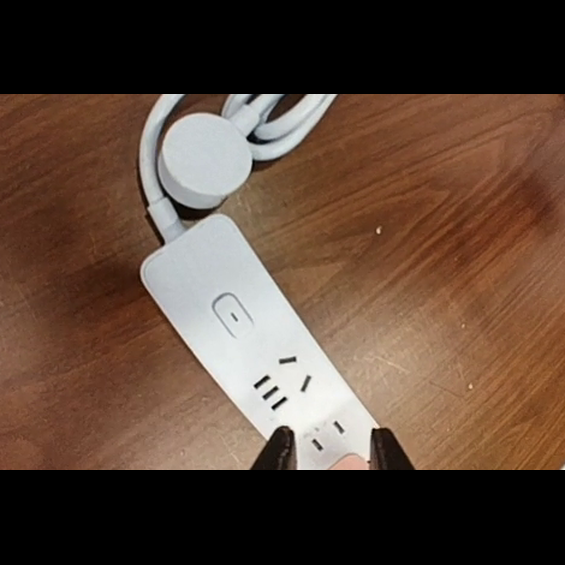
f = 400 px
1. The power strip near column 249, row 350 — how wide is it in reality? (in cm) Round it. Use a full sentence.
A grasp on the power strip near column 249, row 350 requires a jaw opening of about 4 cm.
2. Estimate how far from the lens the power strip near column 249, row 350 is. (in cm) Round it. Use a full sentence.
The camera depth at the power strip near column 249, row 350 is 16 cm.
